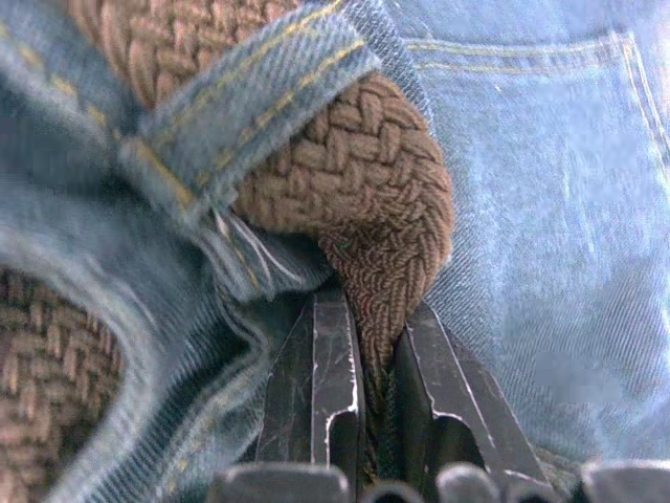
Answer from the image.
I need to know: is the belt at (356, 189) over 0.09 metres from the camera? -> No
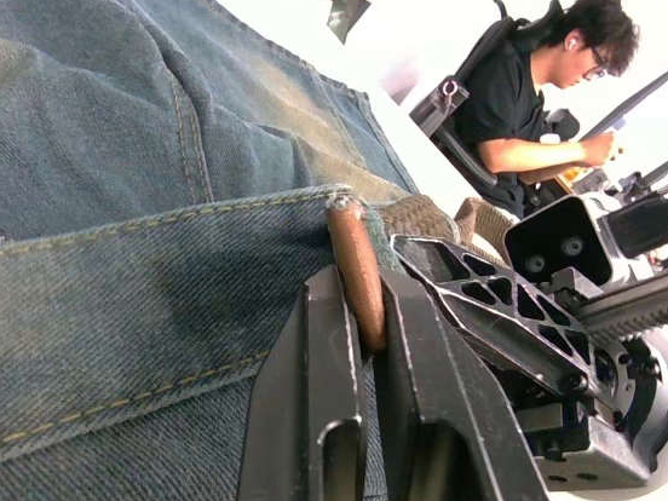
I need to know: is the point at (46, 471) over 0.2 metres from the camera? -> No
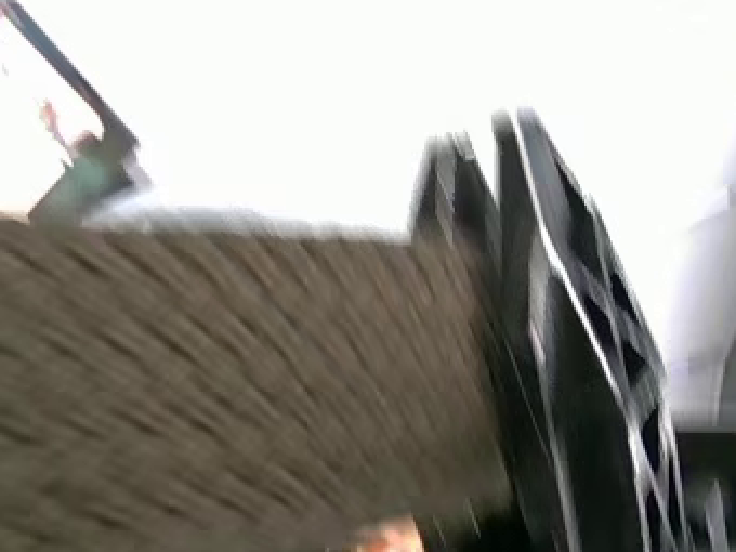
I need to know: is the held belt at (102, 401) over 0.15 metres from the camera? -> No
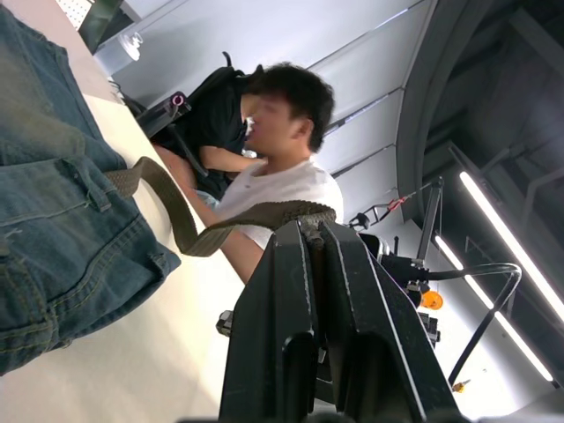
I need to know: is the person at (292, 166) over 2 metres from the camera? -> No
